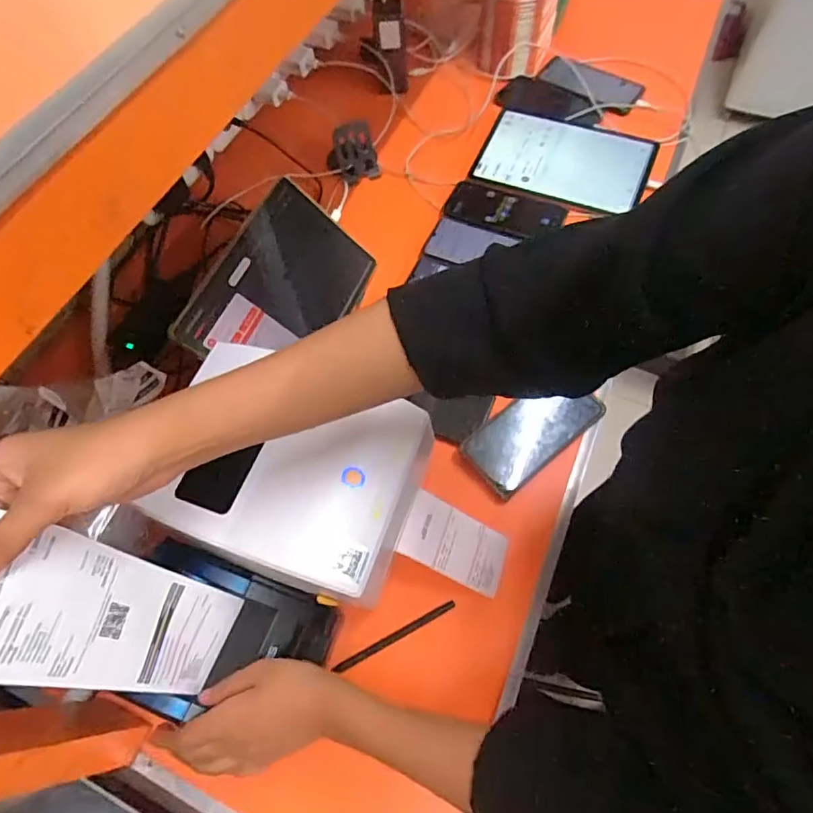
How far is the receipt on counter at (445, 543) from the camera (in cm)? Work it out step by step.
Edge pixels: (406, 520), (503, 568)
Real span across the view: about 10.5 cm
Span in the image = sqrt((503 - 406)^2 + (568 - 520)^2) = 108 px
Focal length: about 520 px
Depth = focal length * real span / span in the image = 520 * 10.5 / 108 = 50.6 cm
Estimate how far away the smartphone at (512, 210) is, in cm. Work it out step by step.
Edge pixels: (450, 194), (561, 226)
Real span across the view: about 16.8 cm
Span in the image = sqrt((561 - 450)^2 + (226 - 194)^2) = 116 px
Depth = focal length * real span / span in the image = 520 * 16.8 / 116 = 75.3 cm
